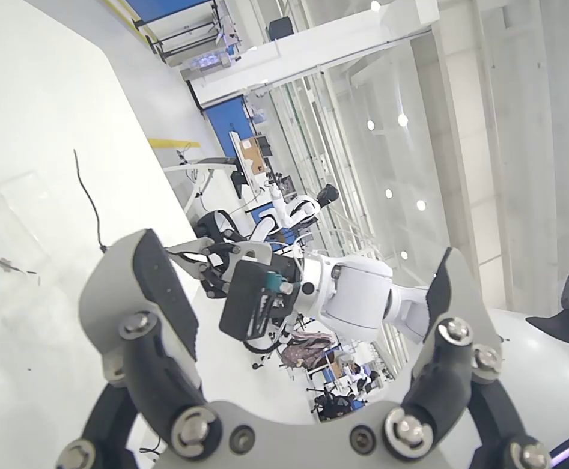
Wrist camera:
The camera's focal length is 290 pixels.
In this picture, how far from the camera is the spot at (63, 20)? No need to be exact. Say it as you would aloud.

one hundred ninety-seven centimetres

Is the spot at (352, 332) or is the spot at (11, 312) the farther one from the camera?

the spot at (352, 332)

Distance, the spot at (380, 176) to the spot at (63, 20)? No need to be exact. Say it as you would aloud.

five hundred thirty-eight centimetres

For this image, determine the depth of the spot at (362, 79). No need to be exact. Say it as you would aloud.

five hundred thirty-five centimetres

